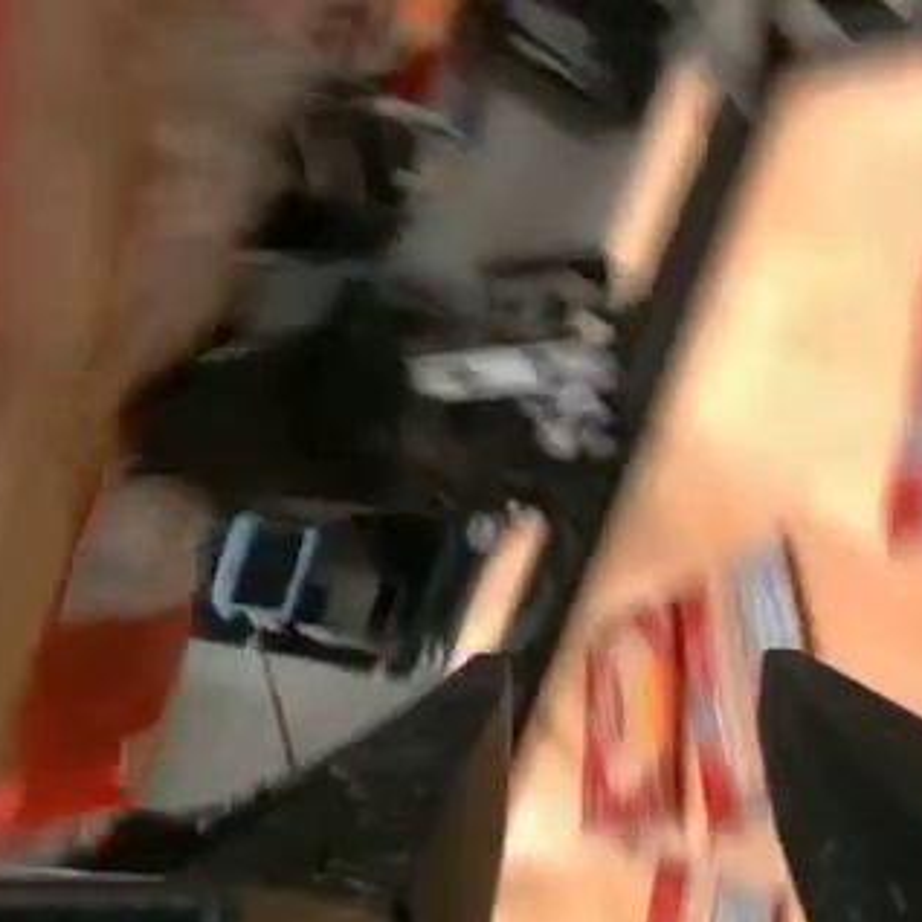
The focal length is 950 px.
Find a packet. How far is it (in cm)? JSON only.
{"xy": [636, 679], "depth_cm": 65.8}
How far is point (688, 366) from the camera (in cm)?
72.9
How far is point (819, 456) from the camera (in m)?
0.576
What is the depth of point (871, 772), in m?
0.077
